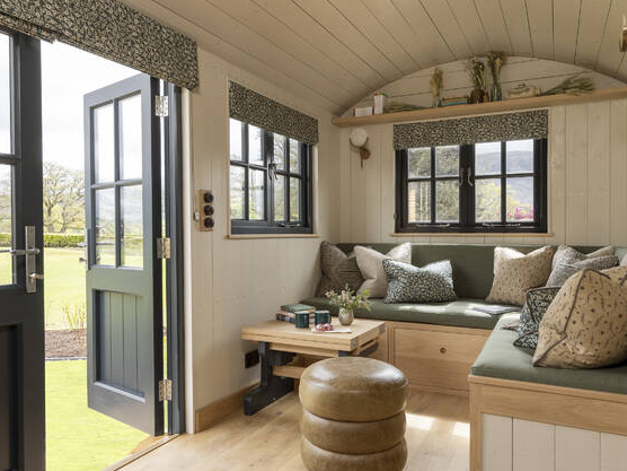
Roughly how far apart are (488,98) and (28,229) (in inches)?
133

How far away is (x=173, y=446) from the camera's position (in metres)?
2.47

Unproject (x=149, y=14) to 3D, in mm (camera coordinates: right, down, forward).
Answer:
(-787, -1060, 2310)

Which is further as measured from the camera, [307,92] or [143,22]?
[307,92]

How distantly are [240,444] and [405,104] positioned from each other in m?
3.01

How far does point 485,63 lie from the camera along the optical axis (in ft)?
12.9

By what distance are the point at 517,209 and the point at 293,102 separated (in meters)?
1.99

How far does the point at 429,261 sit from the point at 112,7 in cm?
285

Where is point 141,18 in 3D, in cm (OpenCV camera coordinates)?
(-81, -102, 227)

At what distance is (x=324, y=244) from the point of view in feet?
13.3

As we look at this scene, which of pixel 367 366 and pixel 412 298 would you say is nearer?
pixel 367 366

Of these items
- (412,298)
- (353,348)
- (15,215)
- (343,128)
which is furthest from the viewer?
(343,128)

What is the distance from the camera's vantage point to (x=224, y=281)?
9.61 feet

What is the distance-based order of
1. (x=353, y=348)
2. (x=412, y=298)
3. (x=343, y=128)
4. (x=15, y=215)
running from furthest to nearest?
(x=343, y=128) > (x=412, y=298) > (x=353, y=348) > (x=15, y=215)

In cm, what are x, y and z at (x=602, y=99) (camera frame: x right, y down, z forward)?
(212, -99, 355)

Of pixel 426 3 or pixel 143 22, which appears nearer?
pixel 143 22

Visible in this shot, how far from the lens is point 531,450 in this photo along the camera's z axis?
1.80 meters

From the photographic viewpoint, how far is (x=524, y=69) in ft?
12.6

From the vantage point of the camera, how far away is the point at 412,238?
4.22 metres

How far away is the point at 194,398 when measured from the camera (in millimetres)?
2650

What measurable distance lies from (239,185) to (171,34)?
1.04 meters

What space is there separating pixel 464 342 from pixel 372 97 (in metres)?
2.33

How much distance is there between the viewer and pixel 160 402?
2593mm
